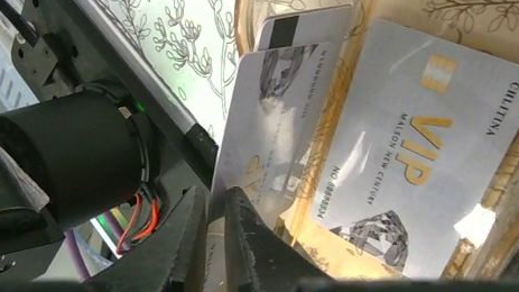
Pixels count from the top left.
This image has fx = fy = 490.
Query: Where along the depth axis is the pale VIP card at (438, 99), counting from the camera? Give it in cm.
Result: 16.0 centimetres
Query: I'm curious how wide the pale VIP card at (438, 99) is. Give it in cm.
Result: 5.4 centimetres
